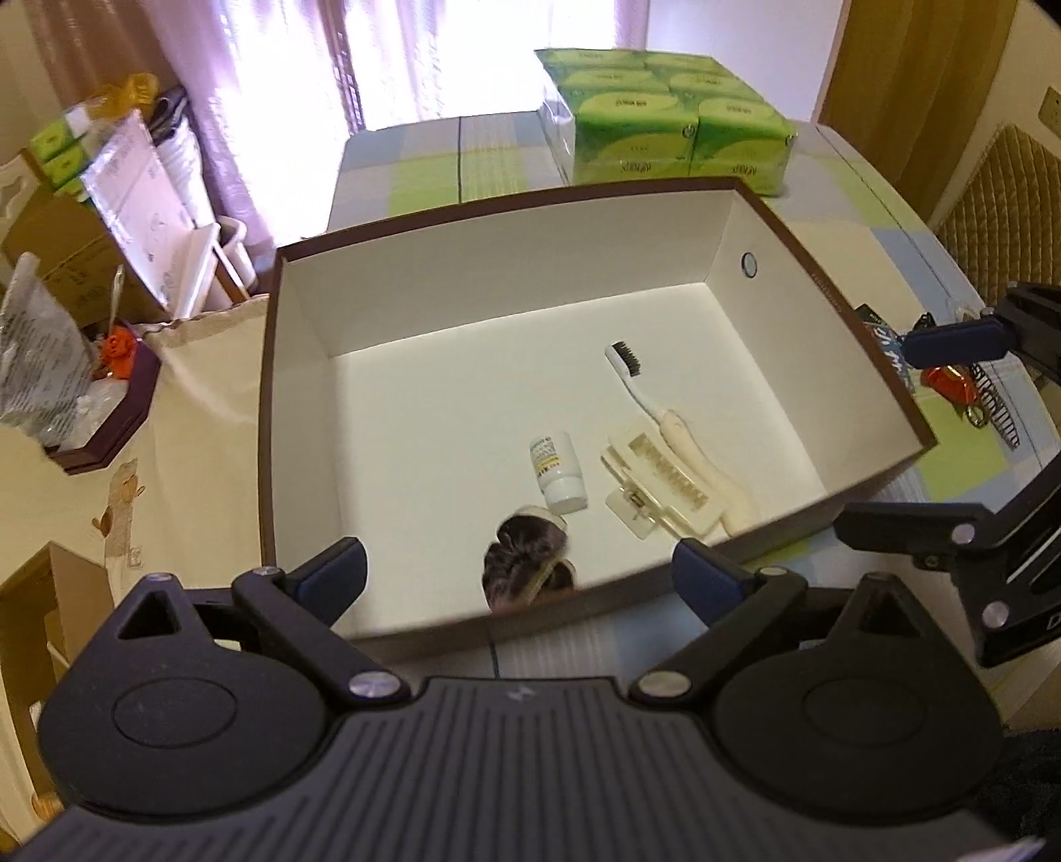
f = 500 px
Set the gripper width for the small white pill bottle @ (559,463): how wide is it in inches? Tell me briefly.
1.1 inches or so.

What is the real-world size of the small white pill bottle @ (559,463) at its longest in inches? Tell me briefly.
About 2.0 inches, I think.

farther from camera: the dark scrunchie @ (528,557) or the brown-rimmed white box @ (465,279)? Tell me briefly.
The brown-rimmed white box sits farther back.

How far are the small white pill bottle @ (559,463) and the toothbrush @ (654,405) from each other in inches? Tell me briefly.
roughly 3.6 inches

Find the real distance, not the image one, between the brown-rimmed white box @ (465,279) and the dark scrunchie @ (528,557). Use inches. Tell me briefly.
roughly 8.0 inches

